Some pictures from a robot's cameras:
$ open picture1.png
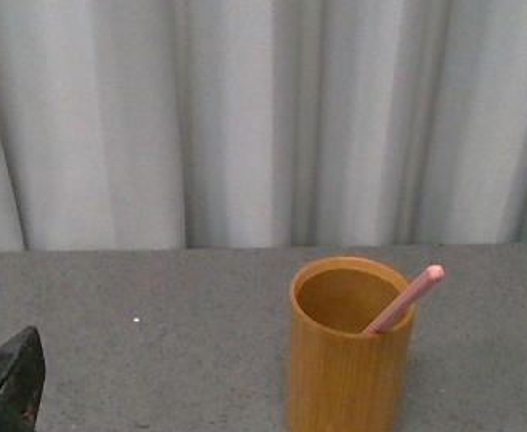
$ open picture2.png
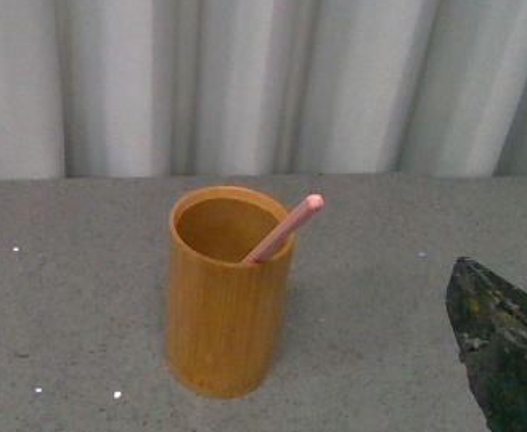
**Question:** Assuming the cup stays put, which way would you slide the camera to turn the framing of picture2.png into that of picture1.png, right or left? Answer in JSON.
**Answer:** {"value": "left"}

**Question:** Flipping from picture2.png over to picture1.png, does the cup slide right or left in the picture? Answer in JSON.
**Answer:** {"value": "right"}

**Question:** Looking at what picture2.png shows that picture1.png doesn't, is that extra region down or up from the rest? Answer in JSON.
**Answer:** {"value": "down"}

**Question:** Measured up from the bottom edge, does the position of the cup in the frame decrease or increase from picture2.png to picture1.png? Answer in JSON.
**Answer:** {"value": "decrease"}

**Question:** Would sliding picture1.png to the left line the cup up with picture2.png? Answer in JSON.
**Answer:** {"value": "yes"}

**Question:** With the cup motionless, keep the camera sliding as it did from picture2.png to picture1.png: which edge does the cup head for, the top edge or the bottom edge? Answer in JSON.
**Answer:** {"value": "the bottom edge"}

